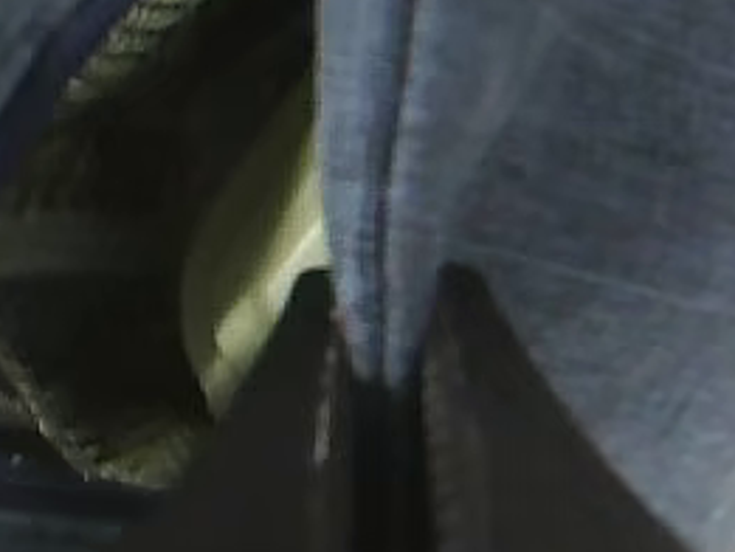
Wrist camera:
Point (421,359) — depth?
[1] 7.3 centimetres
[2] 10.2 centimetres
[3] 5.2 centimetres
2
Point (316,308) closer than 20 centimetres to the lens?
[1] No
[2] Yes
2
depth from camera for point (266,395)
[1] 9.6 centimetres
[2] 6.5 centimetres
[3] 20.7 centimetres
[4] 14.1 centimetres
1
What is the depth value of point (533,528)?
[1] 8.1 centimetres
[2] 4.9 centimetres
1
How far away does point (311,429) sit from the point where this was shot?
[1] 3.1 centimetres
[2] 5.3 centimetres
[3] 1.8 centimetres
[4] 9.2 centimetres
4
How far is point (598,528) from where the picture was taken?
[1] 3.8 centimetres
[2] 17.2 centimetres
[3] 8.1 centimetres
3
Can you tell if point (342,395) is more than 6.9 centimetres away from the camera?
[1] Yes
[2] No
1
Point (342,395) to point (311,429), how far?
0.6 centimetres
